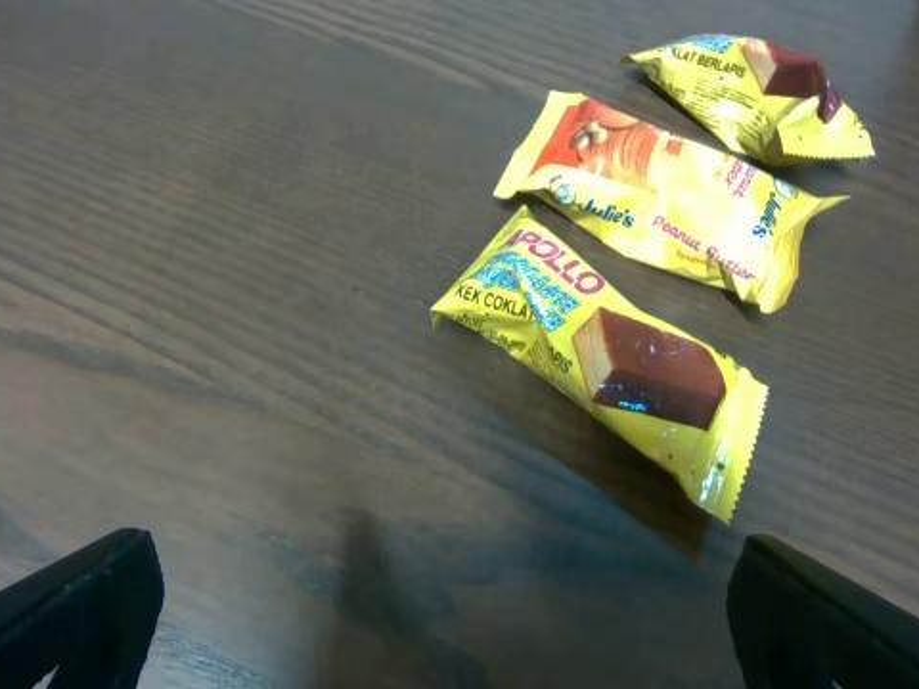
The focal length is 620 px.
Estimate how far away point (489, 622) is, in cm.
17.1
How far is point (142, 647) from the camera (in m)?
0.09
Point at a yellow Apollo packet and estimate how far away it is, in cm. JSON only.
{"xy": [659, 385], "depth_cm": 18.6}
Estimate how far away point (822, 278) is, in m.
0.24
